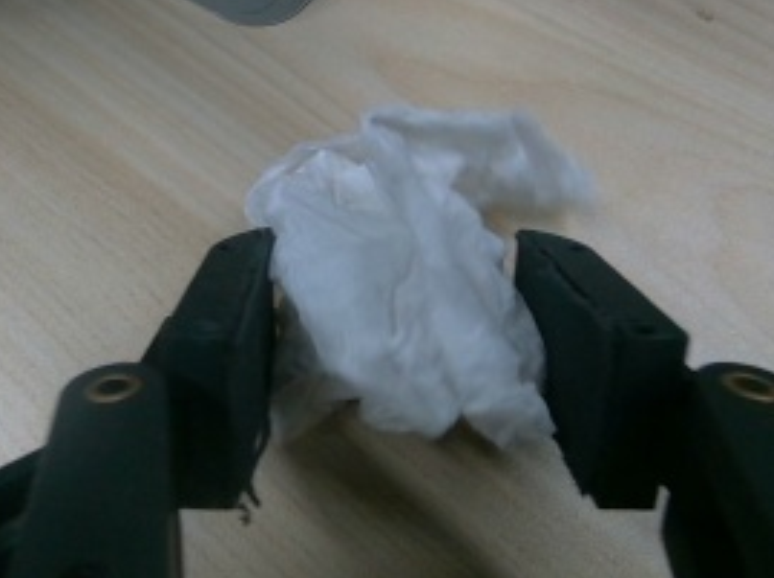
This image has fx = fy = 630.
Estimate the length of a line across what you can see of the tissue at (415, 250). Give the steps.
Real size ≈ 4.9 cm
Edges: (409, 432), (421, 110)
Size in pixels = sqrt((421 - 409)^2 + (432 - 110)^2) = 322 px
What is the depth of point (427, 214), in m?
0.091
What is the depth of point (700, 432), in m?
0.061
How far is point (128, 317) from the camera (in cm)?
11.3
